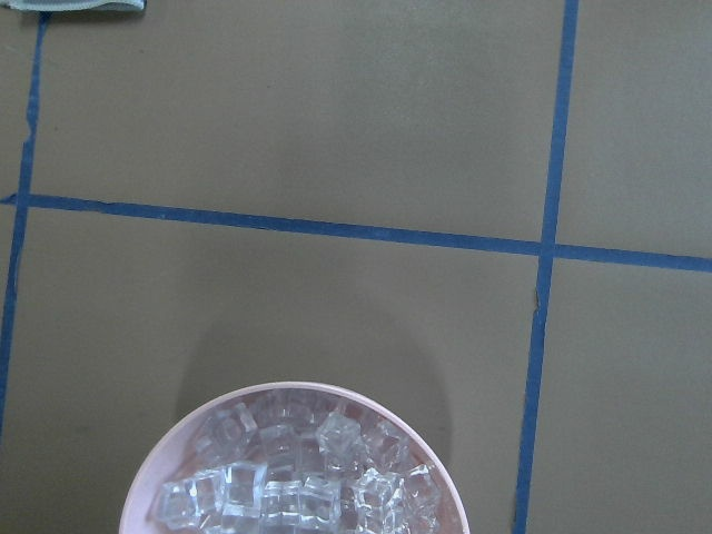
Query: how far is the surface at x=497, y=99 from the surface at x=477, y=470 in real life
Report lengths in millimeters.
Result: About 274 millimeters.
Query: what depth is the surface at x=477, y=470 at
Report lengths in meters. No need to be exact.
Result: Looks like 0.38 meters.
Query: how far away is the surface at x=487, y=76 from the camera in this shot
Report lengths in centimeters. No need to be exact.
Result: Roughly 38 centimeters from the viewpoint.
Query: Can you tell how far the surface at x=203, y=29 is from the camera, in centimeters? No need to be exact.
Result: The surface at x=203, y=29 sits about 40 centimeters away.
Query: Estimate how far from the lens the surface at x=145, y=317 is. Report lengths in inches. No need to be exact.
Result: I'd say 16 inches.
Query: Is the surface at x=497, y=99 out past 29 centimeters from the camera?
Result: Yes.
